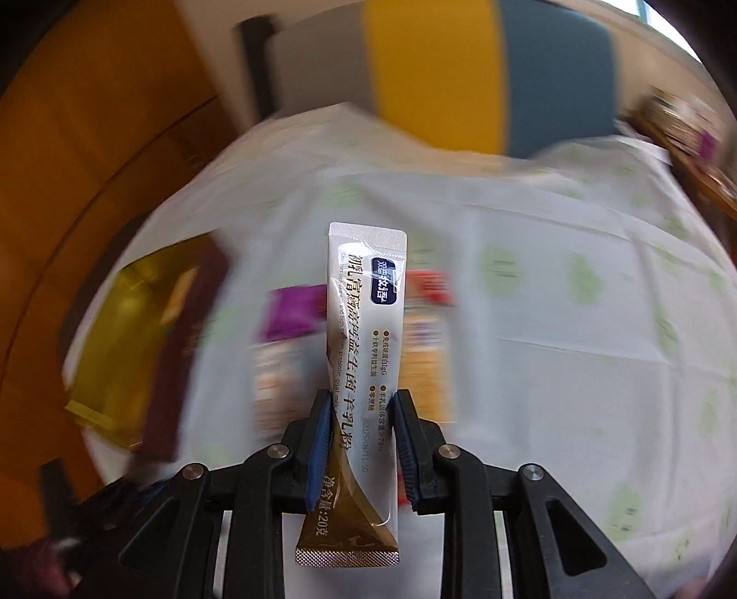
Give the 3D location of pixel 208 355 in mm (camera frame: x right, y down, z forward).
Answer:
(-169, 39, 279)

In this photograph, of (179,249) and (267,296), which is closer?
(267,296)

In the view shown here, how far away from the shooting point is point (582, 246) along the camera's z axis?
0.241m

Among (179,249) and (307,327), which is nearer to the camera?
(307,327)

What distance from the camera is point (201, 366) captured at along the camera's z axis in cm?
27.5

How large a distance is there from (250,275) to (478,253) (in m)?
0.261

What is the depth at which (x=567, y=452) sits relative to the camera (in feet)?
0.518

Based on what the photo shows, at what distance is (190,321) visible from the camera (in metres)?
0.271

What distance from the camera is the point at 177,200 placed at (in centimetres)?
58.2

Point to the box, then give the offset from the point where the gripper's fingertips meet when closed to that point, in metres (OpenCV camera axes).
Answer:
(138, 350), offset (-0.330, 0.007, 0.191)

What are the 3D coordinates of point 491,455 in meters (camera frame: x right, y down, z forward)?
(0.095, 0.098, 0.176)

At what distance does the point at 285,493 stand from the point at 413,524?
147mm

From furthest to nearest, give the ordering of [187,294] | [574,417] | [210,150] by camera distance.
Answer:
[210,150], [187,294], [574,417]

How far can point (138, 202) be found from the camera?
0.782 metres

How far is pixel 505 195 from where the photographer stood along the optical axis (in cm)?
30.1

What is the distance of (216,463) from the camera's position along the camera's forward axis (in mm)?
210

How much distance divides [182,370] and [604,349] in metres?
0.420

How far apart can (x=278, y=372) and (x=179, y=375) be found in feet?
0.411
